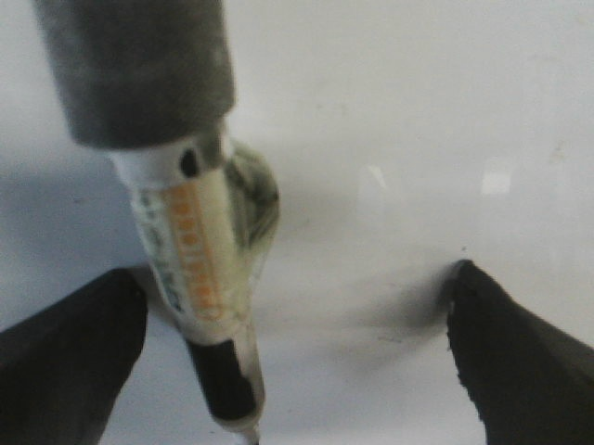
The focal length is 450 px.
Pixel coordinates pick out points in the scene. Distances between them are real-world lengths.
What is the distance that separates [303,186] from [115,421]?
0.369 ft

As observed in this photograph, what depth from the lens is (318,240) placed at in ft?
0.393

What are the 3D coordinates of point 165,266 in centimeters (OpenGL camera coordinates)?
(-2.7, -1.3, -9.2)

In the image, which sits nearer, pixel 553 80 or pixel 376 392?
pixel 553 80

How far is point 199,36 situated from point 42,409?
0.064 m

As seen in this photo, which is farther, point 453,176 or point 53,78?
point 453,176

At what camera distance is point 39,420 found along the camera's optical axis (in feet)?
0.231

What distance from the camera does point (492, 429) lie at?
0.088 meters

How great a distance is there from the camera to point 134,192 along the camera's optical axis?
0.084m

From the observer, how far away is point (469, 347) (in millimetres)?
99

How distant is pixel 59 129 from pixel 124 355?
0.049m

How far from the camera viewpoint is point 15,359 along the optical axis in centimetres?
6.4

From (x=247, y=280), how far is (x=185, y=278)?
0.020 m

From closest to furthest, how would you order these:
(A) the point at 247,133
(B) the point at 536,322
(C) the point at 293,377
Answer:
1. (B) the point at 536,322
2. (A) the point at 247,133
3. (C) the point at 293,377

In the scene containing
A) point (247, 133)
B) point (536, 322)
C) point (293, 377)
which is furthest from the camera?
point (293, 377)

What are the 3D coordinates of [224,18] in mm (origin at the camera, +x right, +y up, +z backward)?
(-14, 34, -84)

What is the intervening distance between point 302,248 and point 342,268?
0.014 meters

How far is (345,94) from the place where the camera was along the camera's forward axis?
97 mm

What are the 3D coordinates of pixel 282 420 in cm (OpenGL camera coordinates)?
(-0.6, -8.3, -17.4)

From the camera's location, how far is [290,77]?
0.095 meters

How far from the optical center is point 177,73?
0.074 meters

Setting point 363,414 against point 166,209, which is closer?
point 166,209

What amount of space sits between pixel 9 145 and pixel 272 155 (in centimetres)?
5.5
